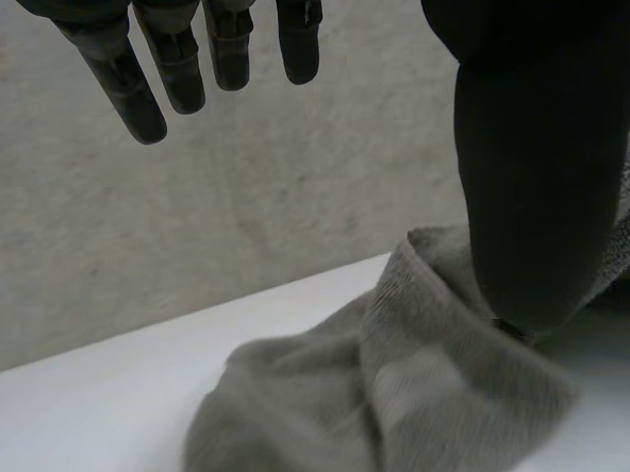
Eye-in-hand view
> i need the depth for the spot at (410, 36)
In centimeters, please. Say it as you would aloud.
seventy-seven centimetres
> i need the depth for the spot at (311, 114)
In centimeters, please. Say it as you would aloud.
seventy-one centimetres
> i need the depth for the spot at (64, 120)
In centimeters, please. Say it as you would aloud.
fifty-seven centimetres
